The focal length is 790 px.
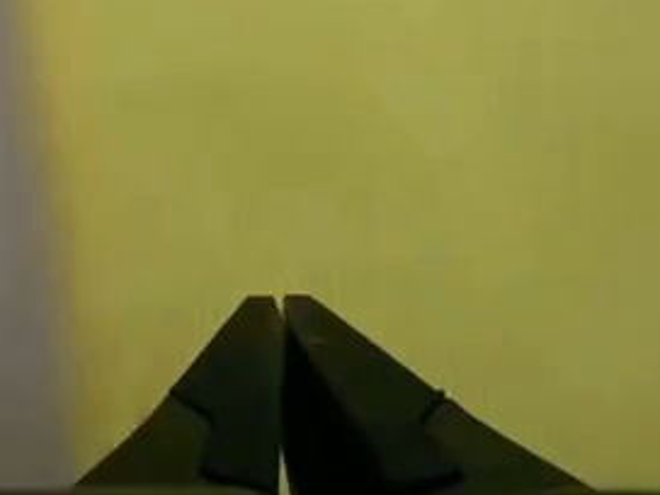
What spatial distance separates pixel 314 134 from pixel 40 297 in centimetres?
5.8

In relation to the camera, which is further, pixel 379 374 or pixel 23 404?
pixel 23 404

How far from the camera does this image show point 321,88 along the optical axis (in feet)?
0.488

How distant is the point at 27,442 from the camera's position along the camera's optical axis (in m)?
0.128

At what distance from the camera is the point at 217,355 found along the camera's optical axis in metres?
0.086

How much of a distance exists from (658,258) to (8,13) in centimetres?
13.0

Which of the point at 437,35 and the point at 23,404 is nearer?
the point at 23,404

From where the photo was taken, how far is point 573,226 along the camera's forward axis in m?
0.154

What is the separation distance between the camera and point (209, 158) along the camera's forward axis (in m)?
0.142

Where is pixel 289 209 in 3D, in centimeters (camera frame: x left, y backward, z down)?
(0.8, -14.4, -0.7)

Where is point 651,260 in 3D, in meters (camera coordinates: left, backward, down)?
(-0.058, -0.156, 0.002)

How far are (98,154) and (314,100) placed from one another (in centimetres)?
4.2

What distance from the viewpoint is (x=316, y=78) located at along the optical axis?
0.149 m

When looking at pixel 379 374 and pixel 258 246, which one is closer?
pixel 379 374

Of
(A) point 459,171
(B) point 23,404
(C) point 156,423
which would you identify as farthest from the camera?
(A) point 459,171

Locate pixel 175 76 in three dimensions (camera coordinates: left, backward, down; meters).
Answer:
(0.029, -0.144, -0.032)

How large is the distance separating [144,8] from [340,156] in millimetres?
47

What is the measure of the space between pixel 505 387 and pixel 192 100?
0.076 m

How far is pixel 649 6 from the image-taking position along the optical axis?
0.544 feet

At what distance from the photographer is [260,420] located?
71 mm

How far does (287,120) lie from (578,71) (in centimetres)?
5.8

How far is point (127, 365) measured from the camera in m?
0.133

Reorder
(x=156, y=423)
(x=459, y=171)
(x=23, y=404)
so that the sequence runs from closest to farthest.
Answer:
1. (x=156, y=423)
2. (x=23, y=404)
3. (x=459, y=171)
